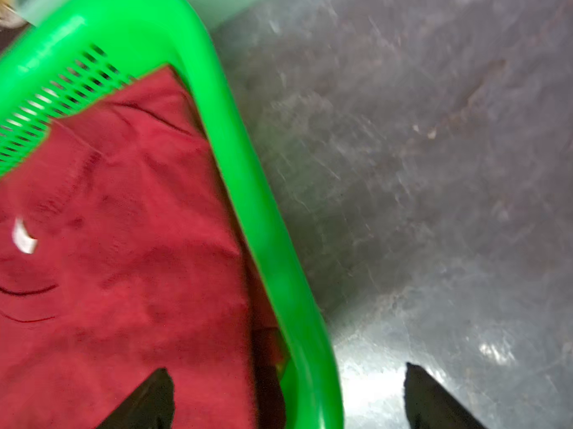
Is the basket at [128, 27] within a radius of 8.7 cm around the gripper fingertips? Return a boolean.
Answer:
False
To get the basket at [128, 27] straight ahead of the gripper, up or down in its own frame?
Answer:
Up
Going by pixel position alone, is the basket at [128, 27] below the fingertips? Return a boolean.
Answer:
False
